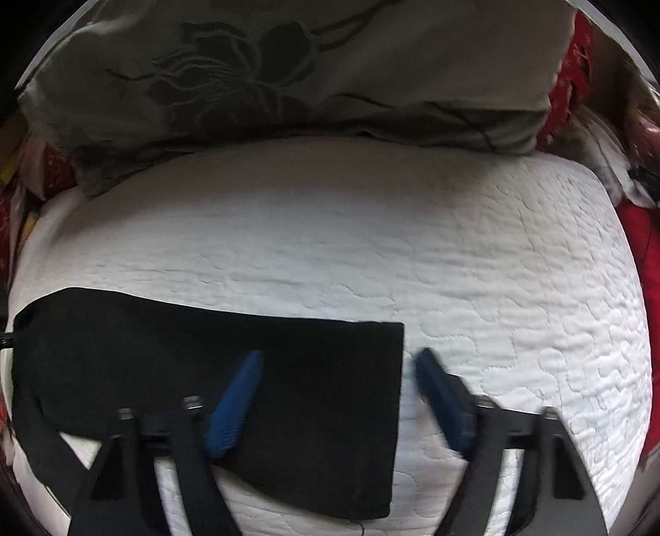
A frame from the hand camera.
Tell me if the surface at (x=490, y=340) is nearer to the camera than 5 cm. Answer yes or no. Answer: No.
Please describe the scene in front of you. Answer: I'm looking down at a white quilted surface with a grey floral pillow across the top. A piece of black fabric lies on the left side, and there is some red material around the edges. My two dark gripper fingers with blue tips are visible at the bottom.
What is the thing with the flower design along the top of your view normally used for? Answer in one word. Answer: Sleeping
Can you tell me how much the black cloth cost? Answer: I can't tell what the black cloth cost just from looking at it.
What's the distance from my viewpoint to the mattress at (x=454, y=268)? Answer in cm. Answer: 13.3
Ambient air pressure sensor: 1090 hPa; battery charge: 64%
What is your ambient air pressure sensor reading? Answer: My ambient air pressure sensor reads 1090 hPa.
